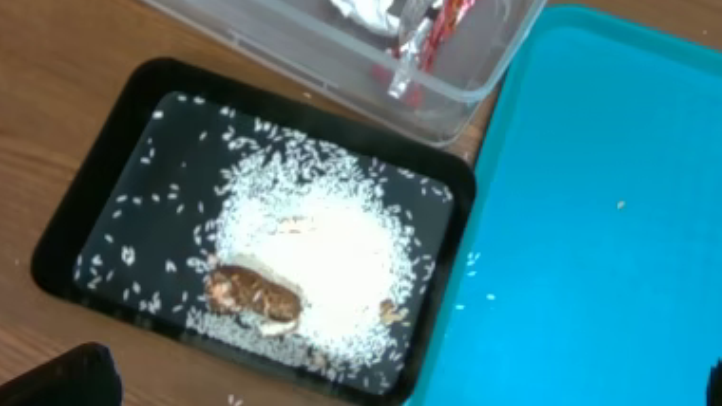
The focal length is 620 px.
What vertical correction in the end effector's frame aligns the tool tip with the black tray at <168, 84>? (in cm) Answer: 8.6 centimetres down
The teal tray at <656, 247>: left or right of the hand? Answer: right
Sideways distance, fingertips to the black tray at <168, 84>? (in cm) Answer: 19.4 centimetres to the left
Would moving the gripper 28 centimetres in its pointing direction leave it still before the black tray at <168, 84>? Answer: yes
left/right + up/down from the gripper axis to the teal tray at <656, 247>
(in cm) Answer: 18.8 centimetres to the right, 20.0 centimetres down
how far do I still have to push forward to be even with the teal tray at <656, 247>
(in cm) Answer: 33.3 centimetres
